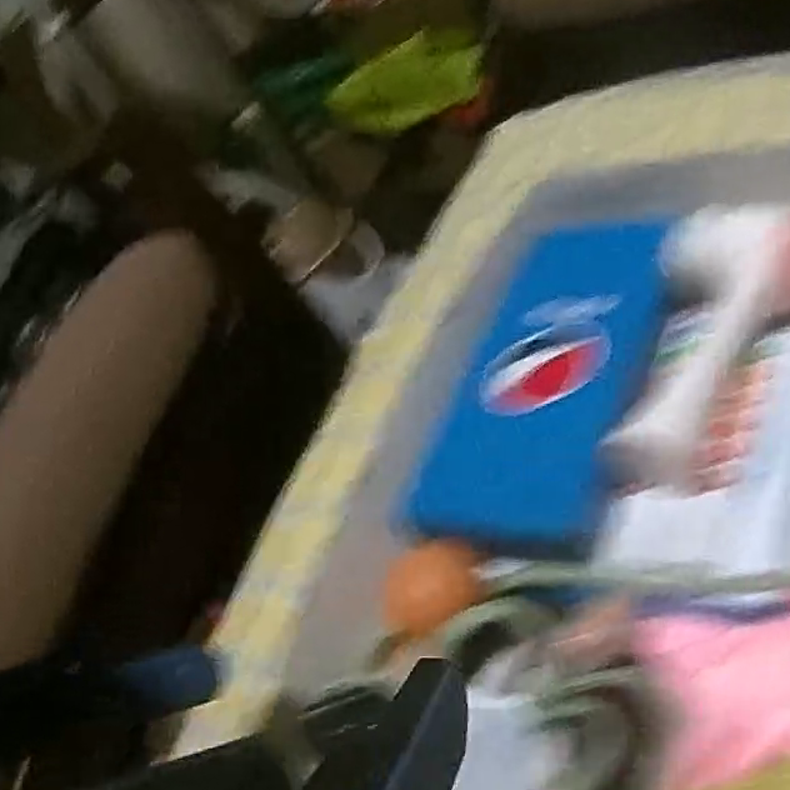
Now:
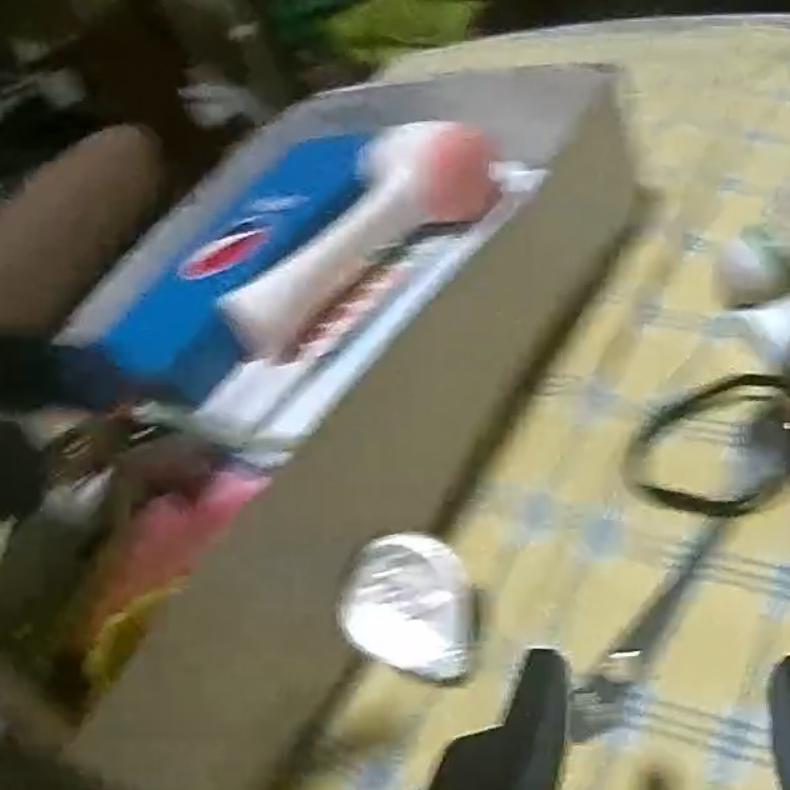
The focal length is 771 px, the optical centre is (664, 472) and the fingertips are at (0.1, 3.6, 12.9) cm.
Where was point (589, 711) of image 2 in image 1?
out of view
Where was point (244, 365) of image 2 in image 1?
[627, 501]
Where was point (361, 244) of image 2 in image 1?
[733, 348]
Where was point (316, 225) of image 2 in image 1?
[656, 331]
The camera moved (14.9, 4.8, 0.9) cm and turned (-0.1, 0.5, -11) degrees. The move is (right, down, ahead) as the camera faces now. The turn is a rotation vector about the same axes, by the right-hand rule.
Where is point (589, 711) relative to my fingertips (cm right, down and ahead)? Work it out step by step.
In image 1: out of view, so can't triangulate
Estimated depth ≈ 19.6 cm
Right of the camera ≈ -2.0 cm
Down from the camera ≈ 6.3 cm
Offset = (right, down, depth) - fingertips = (-2.0, 6.3, 19.6) - (0.1, 3.6, 12.9) = (-2.1, 2.7, 6.7) cm
Between the fingers? no
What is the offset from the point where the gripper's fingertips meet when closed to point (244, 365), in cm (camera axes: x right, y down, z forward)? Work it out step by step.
In image 1: (627, 501)
Lens distortion: too large to triangulate
Estimated depth ≈ 26.8 cm
Right of the camera ≈ -16.5 cm
Down from the camera ≈ -4.2 cm
Offset = (right, down, depth) - fingertips = (-16.5, -4.2, 26.8) - (0.1, 3.6, 12.9) = (-16.6, -7.8, 13.9) cm
Between the fingers? no
